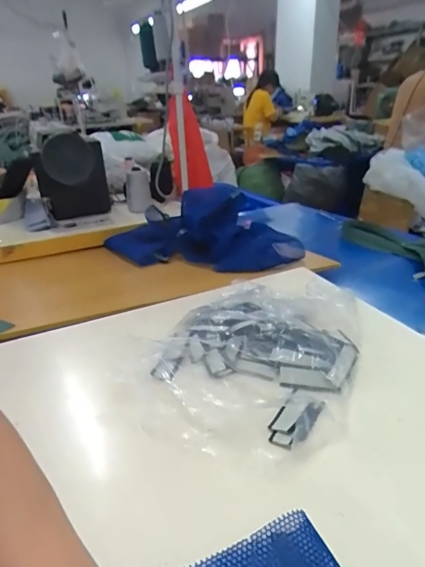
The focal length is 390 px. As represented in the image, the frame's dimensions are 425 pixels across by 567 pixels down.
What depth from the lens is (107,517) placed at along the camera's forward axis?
0.339m

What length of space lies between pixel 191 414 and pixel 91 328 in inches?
9.78

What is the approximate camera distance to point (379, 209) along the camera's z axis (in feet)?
6.751

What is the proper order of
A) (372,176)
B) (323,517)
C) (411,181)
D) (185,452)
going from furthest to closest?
(372,176)
(411,181)
(185,452)
(323,517)

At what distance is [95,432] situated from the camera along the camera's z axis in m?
0.405

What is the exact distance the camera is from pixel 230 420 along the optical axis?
39.4cm

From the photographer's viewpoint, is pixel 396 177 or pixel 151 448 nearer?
pixel 151 448

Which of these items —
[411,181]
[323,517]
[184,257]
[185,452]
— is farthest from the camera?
[411,181]

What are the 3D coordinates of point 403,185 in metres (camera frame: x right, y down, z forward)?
(0.907, -0.468, 1.875)

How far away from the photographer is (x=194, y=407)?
1.300ft

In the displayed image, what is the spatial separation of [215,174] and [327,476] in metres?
2.028

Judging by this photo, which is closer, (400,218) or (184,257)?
(184,257)

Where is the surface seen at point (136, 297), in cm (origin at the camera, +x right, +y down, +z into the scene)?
(-12.5, 2.2, 64.4)

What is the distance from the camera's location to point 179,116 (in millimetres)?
1039

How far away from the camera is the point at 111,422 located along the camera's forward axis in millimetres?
409

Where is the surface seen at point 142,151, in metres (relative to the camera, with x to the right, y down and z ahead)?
(-0.385, -0.728, 2.173)

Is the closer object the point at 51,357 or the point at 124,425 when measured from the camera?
the point at 124,425

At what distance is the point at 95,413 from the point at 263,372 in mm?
192

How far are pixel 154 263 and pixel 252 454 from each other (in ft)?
1.799

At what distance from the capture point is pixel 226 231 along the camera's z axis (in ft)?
2.687

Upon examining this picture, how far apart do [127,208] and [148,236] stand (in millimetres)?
209

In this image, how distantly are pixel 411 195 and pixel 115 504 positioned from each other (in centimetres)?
195.8

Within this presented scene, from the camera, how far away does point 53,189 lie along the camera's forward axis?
1.040 metres
